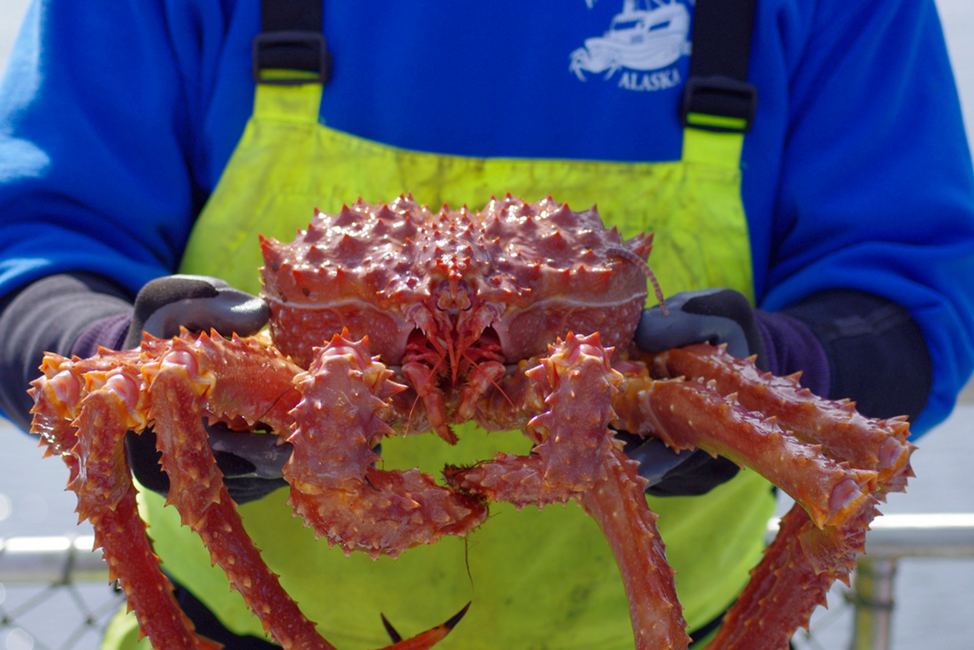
Q1. For my depth test, please say which of the purple sleeve cuff near column 794, row 350 and the spiny crab shell near column 454, row 279 is the farther object. Reply in plain English.
A1. The purple sleeve cuff lies farther out.

Q2. Could you check which is nearer to the camera, the crab leg near column 801, row 410 or the black strap buckle near column 291, row 58? Reply in plain English.
A2. The crab leg is closest.

Q3. What's the camera depth reading for the black work glove near column 227, row 318? Reply in plain English.
A3. Close to 23.5 in.

Q4. dist the black work glove near column 227, row 318 to the purple sleeve cuff near column 794, row 350? Reply in plain English.
A4. That's roughly 13.4 in.

Q5. Please report the distance between the lens and the point at column 626, row 42. Reply in plain English.
A5. It's about 27.5 in away.

Q6. How much more distant from the viewpoint is the point at column 228, row 265 than the point at column 565, row 468? Reply in plain English.
A6. Estimated 8.3 in.

